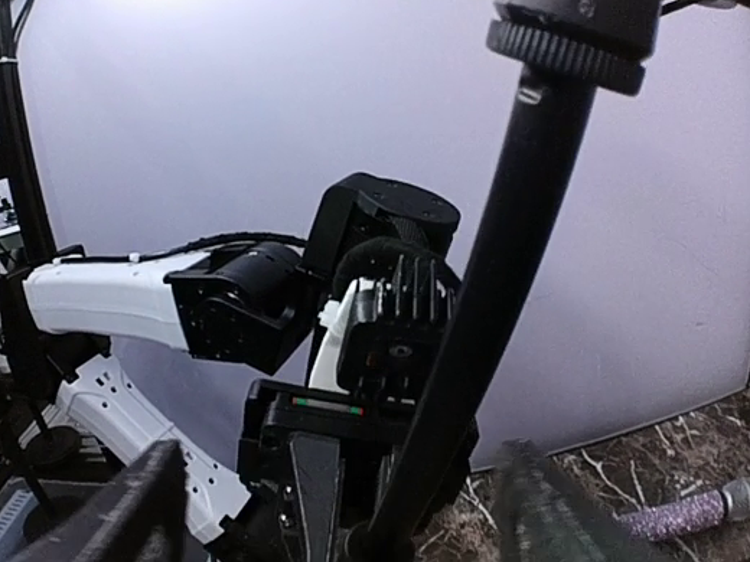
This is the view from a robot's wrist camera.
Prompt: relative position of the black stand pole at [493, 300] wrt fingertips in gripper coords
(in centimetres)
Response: 2.6 cm right, then 4.0 cm up, then 0.4 cm forward

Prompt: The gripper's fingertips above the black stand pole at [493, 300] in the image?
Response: no

